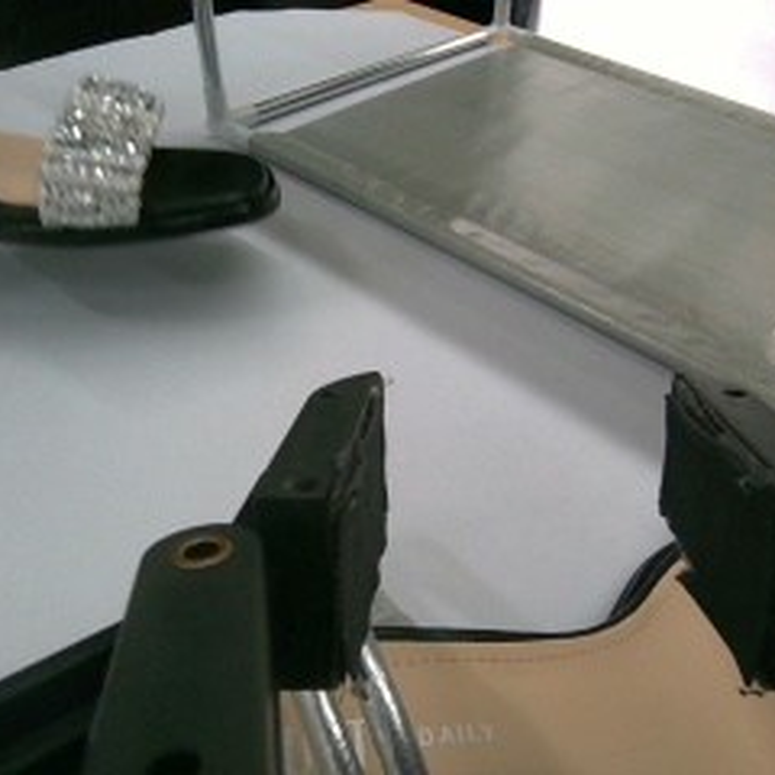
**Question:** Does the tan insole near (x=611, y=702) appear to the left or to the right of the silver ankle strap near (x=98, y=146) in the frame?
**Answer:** right

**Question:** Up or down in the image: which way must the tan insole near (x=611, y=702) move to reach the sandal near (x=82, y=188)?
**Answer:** up

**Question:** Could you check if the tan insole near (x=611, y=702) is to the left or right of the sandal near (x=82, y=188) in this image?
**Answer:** right

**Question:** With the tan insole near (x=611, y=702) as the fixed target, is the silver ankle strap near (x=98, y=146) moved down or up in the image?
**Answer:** down

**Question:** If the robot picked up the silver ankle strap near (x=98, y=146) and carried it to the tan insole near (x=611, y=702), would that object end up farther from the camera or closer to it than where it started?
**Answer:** closer

